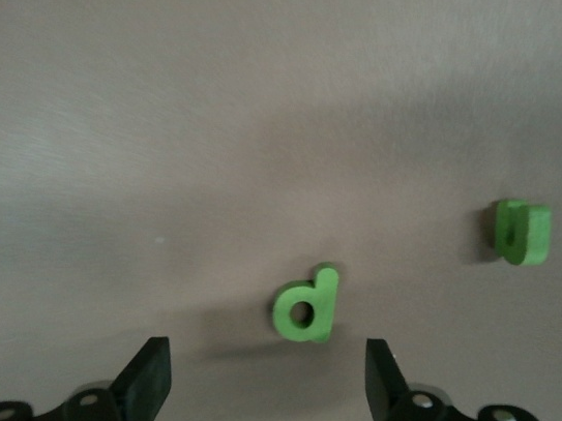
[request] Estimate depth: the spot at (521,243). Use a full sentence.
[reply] The picture puts the spot at (521,243) at a depth of 6 inches.
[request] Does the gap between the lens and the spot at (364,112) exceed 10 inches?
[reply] no
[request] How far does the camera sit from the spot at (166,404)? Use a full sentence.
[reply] From where the picture was taken, the spot at (166,404) is about 7 inches away.
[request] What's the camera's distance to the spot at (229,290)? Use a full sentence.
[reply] Seen from the camera, the spot at (229,290) lies at a depth of 6 inches.
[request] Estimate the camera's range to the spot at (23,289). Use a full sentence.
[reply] From the viewpoint of this photo, the spot at (23,289) is 6 inches away.
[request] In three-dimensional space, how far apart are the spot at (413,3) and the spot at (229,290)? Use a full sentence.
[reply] Between the spot at (413,3) and the spot at (229,290), the distance is 5 inches.
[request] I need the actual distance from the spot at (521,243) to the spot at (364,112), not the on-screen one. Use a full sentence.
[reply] As the crow flies, the spot at (521,243) to the spot at (364,112) is 3 inches.
